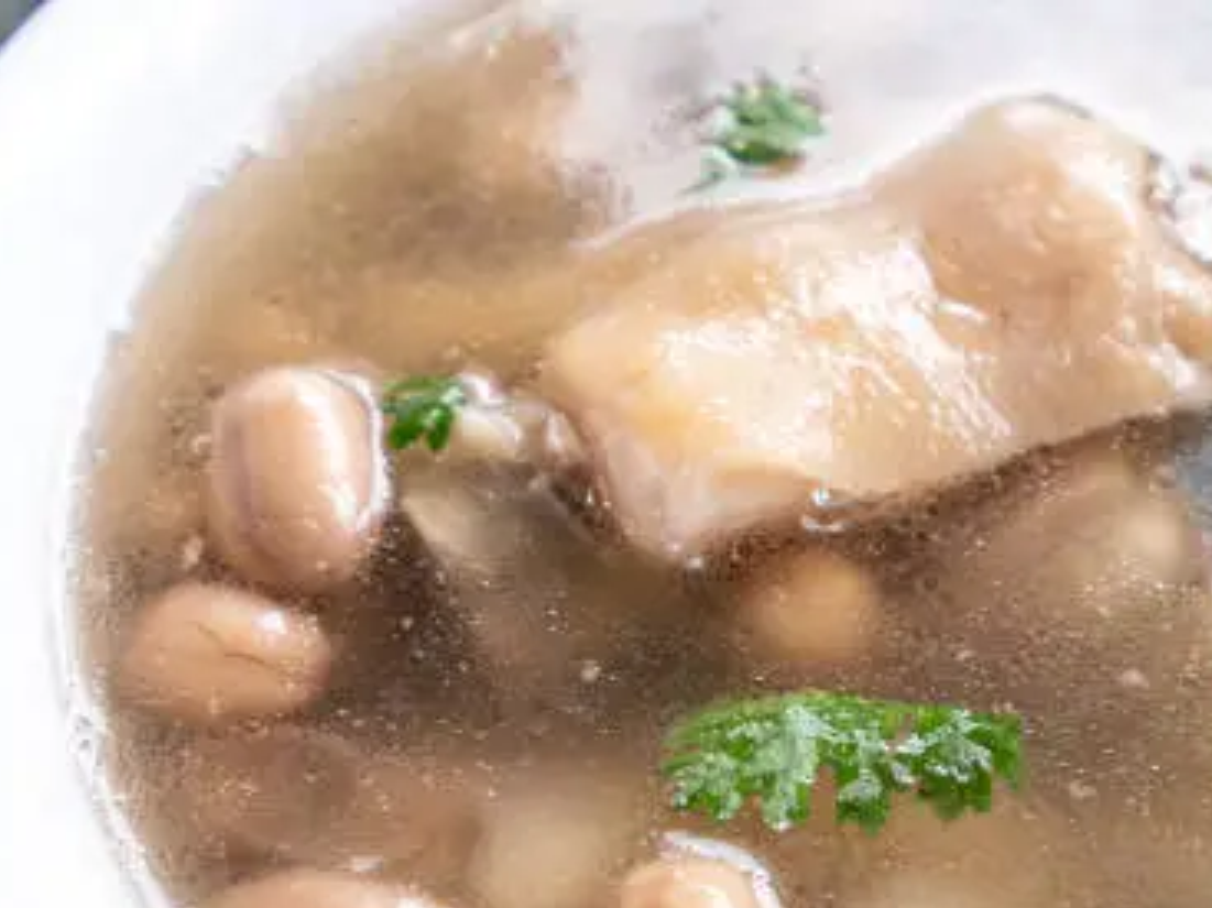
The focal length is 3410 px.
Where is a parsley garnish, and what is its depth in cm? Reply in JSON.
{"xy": [840, 751], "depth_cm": 19.0}
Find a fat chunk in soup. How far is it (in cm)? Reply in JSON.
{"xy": [906, 335], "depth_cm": 20.4}
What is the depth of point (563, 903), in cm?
18.8
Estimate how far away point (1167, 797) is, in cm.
19.3
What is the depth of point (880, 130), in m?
0.22
